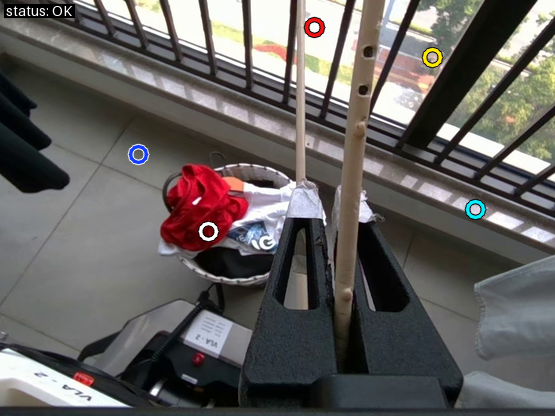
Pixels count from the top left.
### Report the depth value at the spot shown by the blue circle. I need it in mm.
1480 mm.

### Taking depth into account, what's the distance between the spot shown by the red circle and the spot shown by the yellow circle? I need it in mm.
295 mm.

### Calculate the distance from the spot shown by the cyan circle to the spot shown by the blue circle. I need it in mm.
1217 mm.

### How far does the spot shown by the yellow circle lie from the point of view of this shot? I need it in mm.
882 mm.

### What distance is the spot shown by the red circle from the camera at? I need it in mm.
929 mm.

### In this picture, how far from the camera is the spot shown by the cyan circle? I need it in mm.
1125 mm.

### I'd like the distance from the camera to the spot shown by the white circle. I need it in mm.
966 mm.

